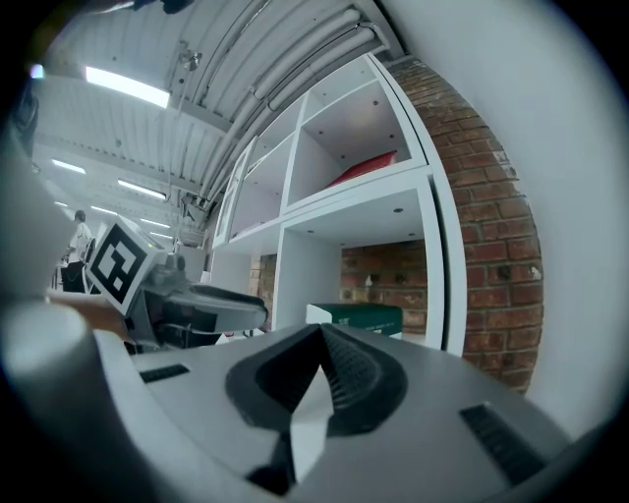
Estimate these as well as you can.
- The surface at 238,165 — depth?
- ~31.9 inches
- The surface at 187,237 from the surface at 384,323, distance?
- ~169.1 inches
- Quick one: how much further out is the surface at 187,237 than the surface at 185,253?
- ~32.5 inches
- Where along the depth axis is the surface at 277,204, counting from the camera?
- ~31.0 inches
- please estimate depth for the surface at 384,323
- ~8.8 inches
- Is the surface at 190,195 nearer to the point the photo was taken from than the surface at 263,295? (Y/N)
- N
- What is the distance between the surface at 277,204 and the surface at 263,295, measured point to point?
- ~21.8 inches
